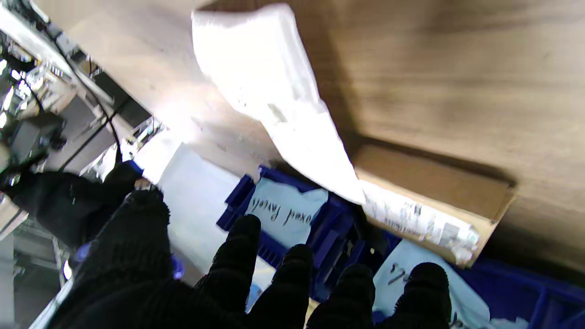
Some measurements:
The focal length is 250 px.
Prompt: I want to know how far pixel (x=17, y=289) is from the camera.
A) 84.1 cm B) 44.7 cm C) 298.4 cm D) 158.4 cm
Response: C

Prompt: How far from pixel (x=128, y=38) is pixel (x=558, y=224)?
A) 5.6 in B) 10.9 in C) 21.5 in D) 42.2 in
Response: C

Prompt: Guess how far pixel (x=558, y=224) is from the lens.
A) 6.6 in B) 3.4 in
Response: A

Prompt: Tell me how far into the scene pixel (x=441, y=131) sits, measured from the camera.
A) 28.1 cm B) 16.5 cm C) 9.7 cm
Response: B

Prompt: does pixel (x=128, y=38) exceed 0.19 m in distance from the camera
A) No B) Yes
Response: B

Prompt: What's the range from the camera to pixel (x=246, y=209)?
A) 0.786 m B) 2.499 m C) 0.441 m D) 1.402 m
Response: C

